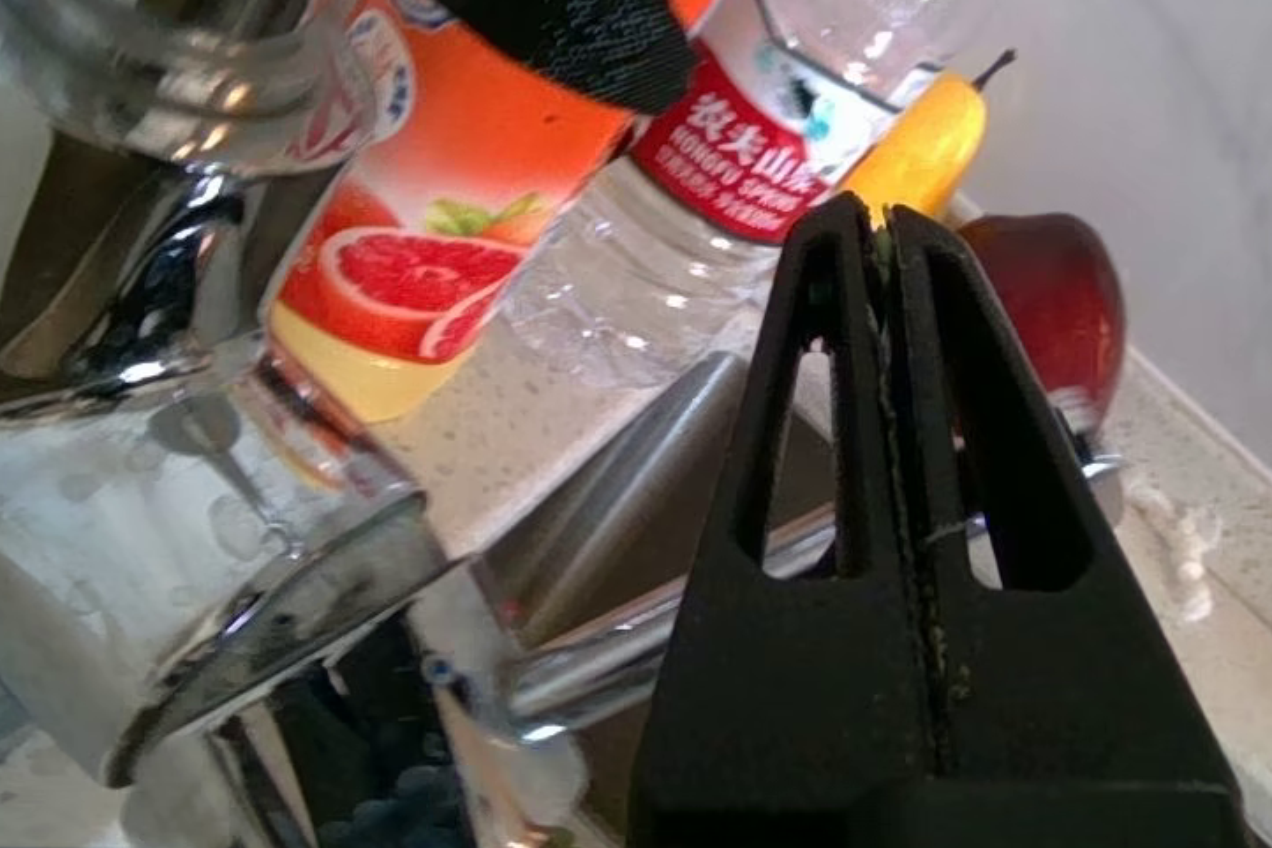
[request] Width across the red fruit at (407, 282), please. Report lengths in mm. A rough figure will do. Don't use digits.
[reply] Thirty-two millimetres.
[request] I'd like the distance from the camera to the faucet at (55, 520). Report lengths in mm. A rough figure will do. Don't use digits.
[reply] One hundred fourteen millimetres.
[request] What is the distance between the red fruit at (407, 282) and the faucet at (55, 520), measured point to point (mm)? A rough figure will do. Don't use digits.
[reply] One hundred millimetres.
